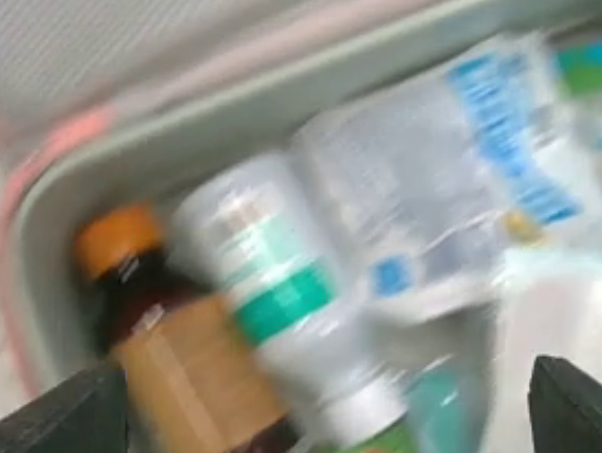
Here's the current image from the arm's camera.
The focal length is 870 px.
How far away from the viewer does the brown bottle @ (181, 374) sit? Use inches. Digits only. 11.1
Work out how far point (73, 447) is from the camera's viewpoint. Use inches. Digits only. 4.9
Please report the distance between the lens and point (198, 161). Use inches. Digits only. 11.5
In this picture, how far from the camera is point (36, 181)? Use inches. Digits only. 10.2
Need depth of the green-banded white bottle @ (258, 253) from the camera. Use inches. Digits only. 11.1
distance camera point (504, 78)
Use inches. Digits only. 11.5
